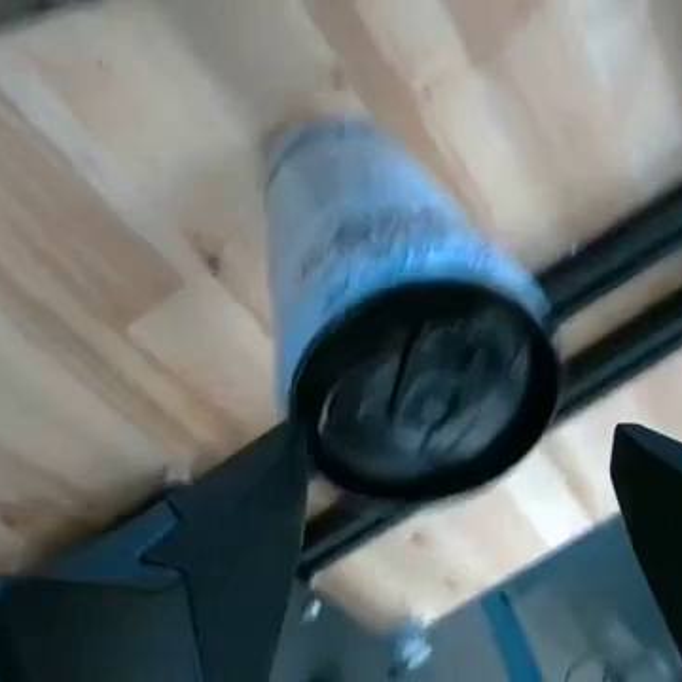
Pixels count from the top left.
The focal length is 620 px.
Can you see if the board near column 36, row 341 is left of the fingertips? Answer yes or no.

Yes.

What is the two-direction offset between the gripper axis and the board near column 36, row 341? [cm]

Left 16.8 cm, down 3.2 cm.

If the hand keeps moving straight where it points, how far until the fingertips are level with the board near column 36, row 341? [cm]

Approx. 13.9 cm.

